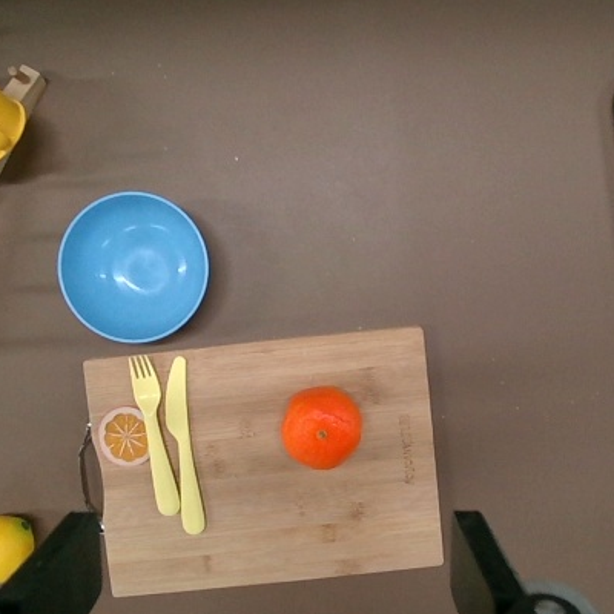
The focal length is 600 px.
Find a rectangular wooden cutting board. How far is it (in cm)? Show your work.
Pixel: (264, 541)
Opposite edges: (101, 478), (433, 446)
Size in the image = sqrt((433 - 101)^2 + (478 - 446)^2) = 334 px
True size ≈ 32.6 cm
Distance = focal length * true size / size in the image = 600 * 32.6 / 334 = 58.6 cm
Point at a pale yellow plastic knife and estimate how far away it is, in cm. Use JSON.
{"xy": [184, 441], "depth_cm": 57.6}
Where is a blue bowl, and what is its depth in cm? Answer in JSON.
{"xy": [132, 267], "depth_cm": 57.2}
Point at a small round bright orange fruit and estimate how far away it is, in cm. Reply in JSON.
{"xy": [323, 429], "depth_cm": 51.8}
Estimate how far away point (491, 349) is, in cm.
58.9
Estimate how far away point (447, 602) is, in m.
0.598
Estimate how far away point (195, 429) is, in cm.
57.9
